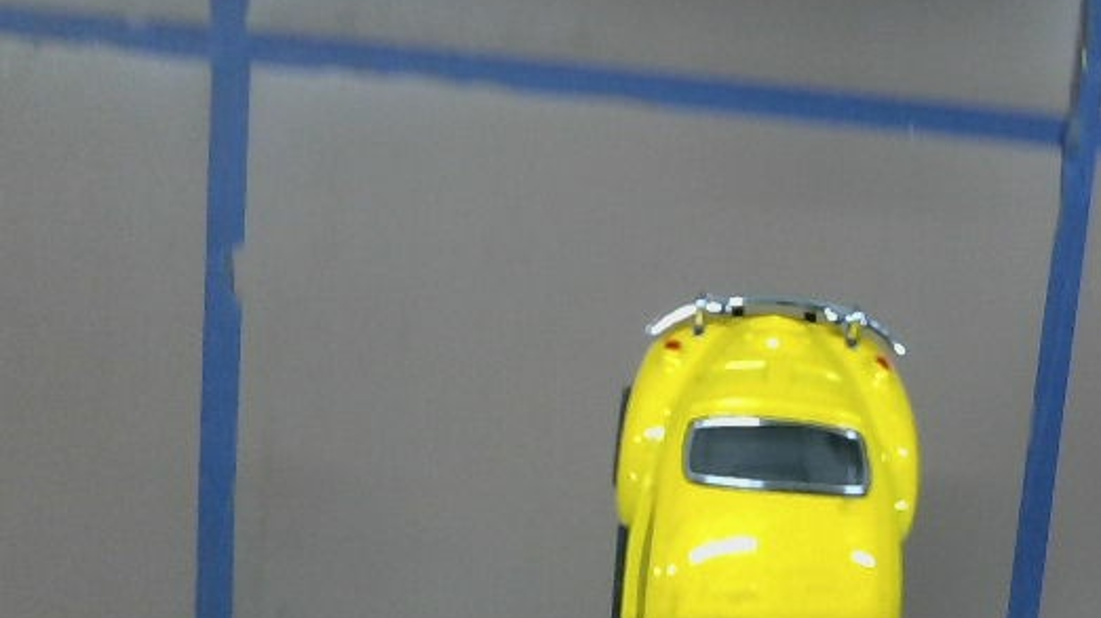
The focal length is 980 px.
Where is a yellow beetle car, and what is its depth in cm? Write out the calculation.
Position in the image: (766, 469)
Edges: (624, 571), (900, 579)
Apparent size = sqrt((900 - 624)^2 + (579 - 571)^2) = 276 px
Real size ≈ 4.2 cm
Depth = focal length * real size / apparent size = 980 * 4.2 / 276 = 14.9 cm
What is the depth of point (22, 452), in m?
0.27
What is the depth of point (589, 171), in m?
0.28
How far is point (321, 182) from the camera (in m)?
0.27
